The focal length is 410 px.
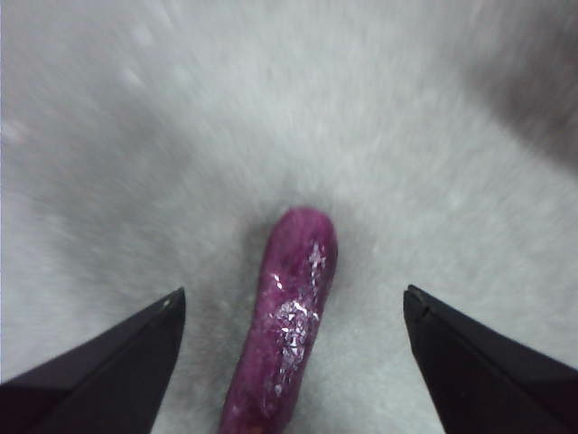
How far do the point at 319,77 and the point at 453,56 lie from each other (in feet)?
0.300

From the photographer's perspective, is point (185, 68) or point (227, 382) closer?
point (227, 382)

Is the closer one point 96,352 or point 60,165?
point 96,352

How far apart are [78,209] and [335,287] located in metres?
0.170

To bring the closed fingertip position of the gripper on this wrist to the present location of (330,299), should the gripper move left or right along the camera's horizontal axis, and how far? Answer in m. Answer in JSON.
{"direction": "right", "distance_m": 0.020}

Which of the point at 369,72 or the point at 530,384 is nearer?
the point at 530,384

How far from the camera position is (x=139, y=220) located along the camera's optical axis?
259mm

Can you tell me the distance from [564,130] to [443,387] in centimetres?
22.6

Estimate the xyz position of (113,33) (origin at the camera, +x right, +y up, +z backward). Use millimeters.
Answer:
(-130, 131, -293)

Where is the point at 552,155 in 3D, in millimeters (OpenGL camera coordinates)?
(160, 39, -258)

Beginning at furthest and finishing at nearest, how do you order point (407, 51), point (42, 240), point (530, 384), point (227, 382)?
point (407, 51)
point (42, 240)
point (227, 382)
point (530, 384)

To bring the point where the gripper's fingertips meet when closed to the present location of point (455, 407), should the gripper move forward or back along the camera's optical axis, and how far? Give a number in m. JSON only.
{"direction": "back", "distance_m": 0.032}

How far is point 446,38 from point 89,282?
281 mm

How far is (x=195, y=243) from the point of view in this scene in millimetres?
254

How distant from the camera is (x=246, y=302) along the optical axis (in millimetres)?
245

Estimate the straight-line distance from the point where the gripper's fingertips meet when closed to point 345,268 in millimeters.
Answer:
118

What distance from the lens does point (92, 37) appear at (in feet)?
0.961

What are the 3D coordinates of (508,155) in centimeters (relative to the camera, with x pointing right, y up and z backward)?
(13.4, 3.9, -25.9)

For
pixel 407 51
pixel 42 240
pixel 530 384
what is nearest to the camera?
pixel 530 384

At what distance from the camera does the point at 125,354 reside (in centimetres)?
9.3

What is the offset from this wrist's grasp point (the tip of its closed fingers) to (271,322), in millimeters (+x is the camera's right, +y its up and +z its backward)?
(-12, -25, -72)

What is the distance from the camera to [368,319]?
239mm

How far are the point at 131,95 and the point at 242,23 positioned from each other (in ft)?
0.303

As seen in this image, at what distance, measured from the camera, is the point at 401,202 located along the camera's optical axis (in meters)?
0.254

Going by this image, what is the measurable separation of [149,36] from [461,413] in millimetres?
297

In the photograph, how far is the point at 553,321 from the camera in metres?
0.234

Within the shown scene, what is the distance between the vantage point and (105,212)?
26.1cm
